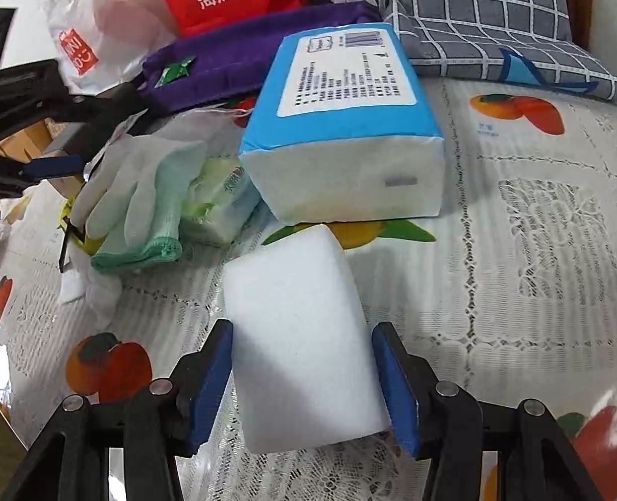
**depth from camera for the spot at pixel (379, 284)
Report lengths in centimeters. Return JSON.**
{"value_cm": 13.9}

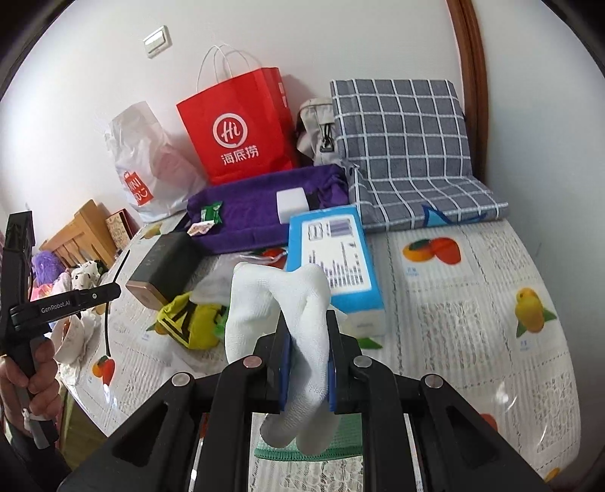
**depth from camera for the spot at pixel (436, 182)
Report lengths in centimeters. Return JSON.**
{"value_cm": 37.3}

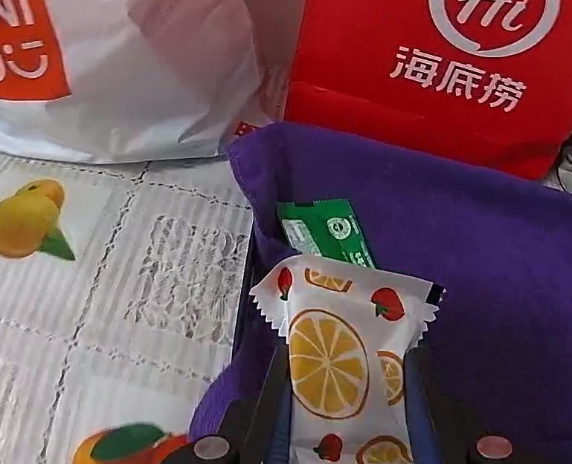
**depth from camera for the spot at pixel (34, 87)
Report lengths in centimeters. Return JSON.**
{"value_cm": 21.9}

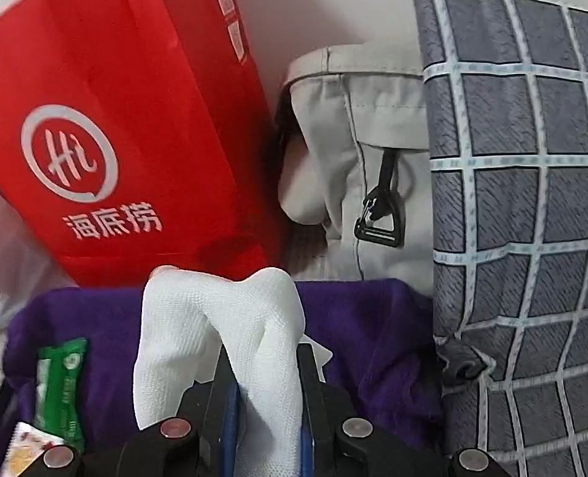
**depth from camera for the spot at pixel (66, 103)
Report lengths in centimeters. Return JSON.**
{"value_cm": 20.1}

